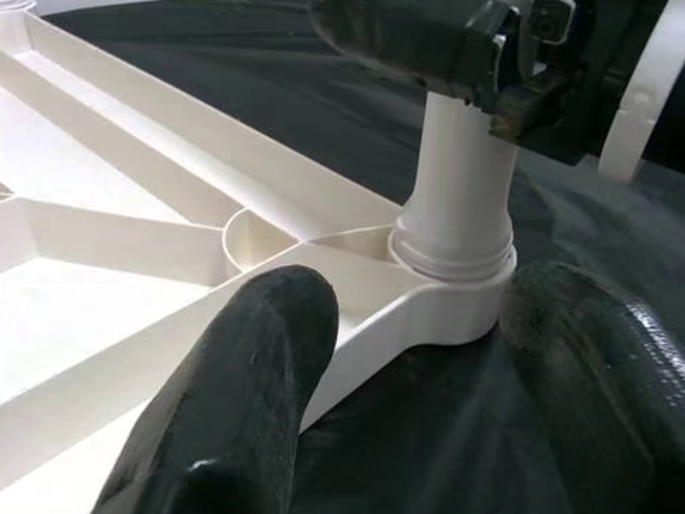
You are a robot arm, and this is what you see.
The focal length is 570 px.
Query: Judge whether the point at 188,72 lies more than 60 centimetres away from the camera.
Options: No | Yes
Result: No
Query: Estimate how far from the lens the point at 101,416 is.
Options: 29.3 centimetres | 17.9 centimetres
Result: 17.9 centimetres
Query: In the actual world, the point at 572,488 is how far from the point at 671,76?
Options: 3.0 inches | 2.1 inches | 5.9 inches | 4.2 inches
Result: 4.2 inches
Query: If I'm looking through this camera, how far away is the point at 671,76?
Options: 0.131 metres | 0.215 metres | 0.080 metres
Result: 0.131 metres
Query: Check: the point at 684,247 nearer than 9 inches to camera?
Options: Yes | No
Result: No
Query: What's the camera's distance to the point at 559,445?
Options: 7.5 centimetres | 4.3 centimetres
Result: 7.5 centimetres
